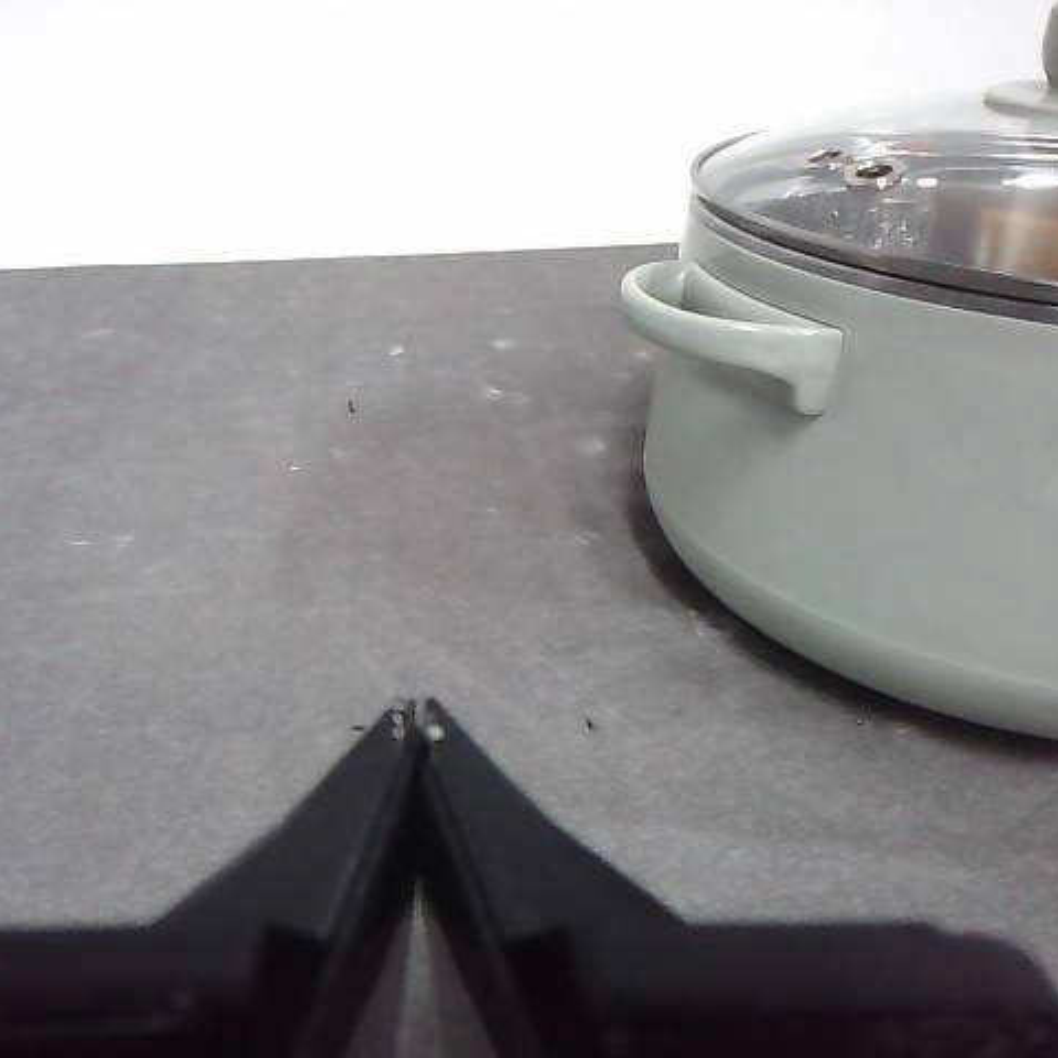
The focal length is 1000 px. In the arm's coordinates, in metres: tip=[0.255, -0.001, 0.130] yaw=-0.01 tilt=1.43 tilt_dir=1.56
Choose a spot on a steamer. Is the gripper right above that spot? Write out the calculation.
Steamer: pixel (895, 497)
Spot straight below the gripper: below the picture
Offset right in the picture ≈ 0.127 m
Offset up in the picture ≈ 0.133 m
Picture right, in the arm's axes = (cos(yaw), sin(yaw)) = (cos(-0.01), sin(-0.01)) = (1.000, -0.010)
Picture up, in the arm's axes = (-sin(yaw), cos(yaw)) = (0.010, 1.000)
Move = offset right * picture right + offset up * picture up = 0.127 * (1.000, -0.010) + 0.133 * (0.010, 1.000) = (0.128, 0.132) m
Target = tip + move = (0.255, -0.001) + (0.128, 0.132) = (0.383, 0.131) m
Length of the move = sqrt(0.128^2 + 0.132^2) = 0.184 m
Lined up (within 0.02 m)? 0.184 >= 0.02, so no
